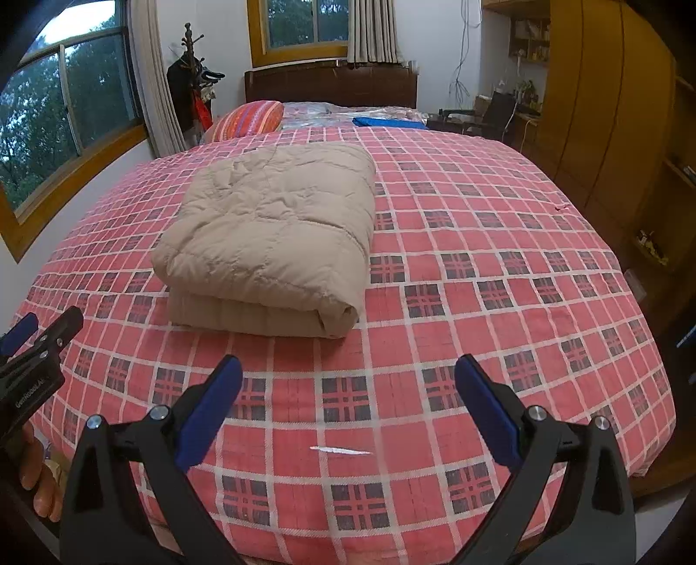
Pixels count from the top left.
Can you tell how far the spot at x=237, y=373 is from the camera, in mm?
Approx. 105 millimetres.

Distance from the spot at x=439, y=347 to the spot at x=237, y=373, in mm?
Approx. 195 millimetres.

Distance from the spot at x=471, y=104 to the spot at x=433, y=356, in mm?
Approx. 3104 millimetres.

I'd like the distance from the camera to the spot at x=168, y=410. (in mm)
Approx. 64 millimetres.

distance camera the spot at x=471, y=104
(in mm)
Approx. 2201 millimetres.

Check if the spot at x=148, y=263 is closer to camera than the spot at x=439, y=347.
No.

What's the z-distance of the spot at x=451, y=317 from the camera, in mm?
Approx. 264 millimetres.

